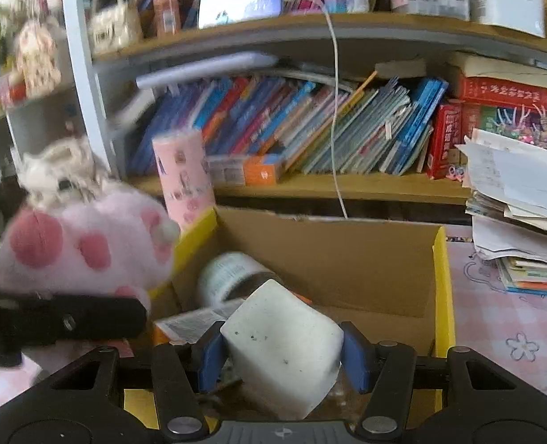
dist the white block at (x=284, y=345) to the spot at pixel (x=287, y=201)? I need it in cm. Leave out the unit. 48.9
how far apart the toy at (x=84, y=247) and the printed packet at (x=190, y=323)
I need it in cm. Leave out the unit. 13.6
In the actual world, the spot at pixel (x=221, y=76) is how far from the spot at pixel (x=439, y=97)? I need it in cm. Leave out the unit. 38.9
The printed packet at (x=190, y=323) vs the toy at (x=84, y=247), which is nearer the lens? toy
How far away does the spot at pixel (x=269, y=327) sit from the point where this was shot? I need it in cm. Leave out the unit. 12.9
